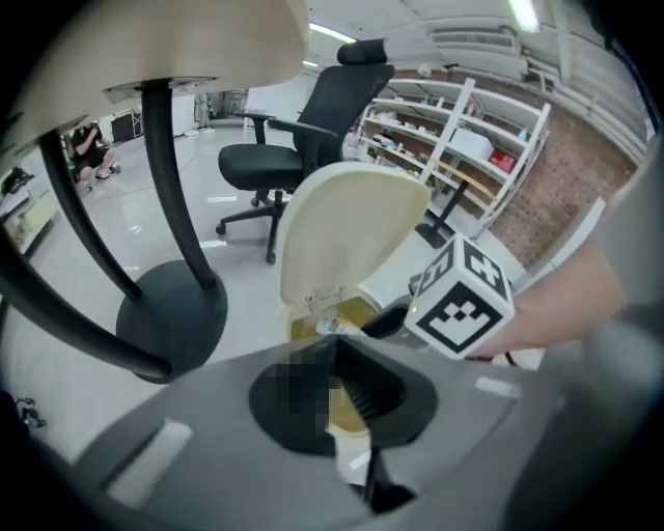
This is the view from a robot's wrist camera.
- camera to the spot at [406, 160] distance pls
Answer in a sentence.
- The range from the camera to the spot at [406, 160] is 240cm.
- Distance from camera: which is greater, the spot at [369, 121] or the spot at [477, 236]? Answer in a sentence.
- Out of the spot at [369, 121] and the spot at [477, 236], the one further from the camera is the spot at [369, 121].
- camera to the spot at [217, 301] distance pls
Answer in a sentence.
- Relative to the camera, the spot at [217, 301] sits at a depth of 53cm.
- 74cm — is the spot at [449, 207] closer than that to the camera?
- no
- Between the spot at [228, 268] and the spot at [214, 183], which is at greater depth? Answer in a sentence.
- In this photo, of the spot at [228, 268] and the spot at [214, 183], the more distant one is the spot at [214, 183].
